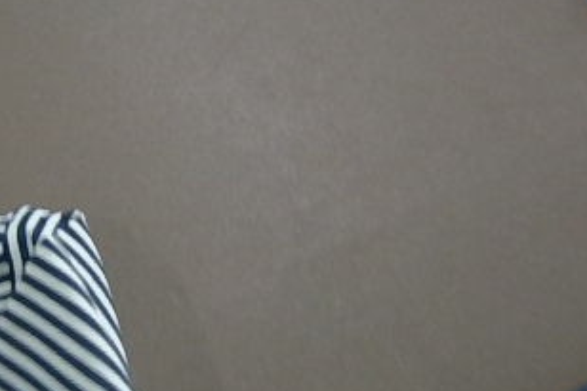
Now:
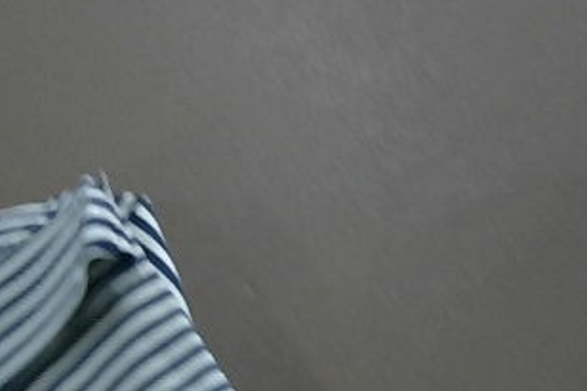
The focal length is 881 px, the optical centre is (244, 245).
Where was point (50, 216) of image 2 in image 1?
[6, 226]
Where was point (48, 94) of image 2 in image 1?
[9, 125]
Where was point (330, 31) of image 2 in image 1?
[256, 87]
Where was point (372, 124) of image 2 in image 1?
[287, 165]
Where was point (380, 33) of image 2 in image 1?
[297, 91]
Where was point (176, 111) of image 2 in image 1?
[121, 145]
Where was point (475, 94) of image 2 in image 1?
[372, 145]
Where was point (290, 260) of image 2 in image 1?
[212, 272]
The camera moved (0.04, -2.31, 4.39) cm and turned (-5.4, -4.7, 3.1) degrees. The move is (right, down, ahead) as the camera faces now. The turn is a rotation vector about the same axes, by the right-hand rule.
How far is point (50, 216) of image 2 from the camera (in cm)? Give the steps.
Same point in image 1: (6, 226)
Lens distortion: small
Without the rotation = (6, 226) rotated by (5.4, 4.7, -3.1) degrees = (78, 154)
Parallax in y = 154 - 216 = -62 px
Pixels from centre = 154 - 245 = -91 px
Depth = (focal length * move down - pixels from centre * move ahead) / parallax = (881 * (-2.31) - (-91) * 4.39) / (-62) = (-2035.11 - (-399.49)) / (-62) = -1635.62 / (-62) = 26.4 cm
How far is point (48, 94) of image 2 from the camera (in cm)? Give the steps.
Same point in image 1: (9, 125)
Lens distortion: small
Without the rotation = (9, 125) rotated by (5.4, 4.7, -3.1) degrees = (73, 53)
Parallax in y = 53 - 94 = -41 px
Pixels from centre = 53 - 245 = -192 px
Depth = (focal length * move down - pixels from centre * move ahead) / parallax = (881 * (-2.31) - (-192) * 4.39) / (-41) = (-2035.11 - (-842.88)) / (-41) = -1192.23 / (-41) = 29.1 cm
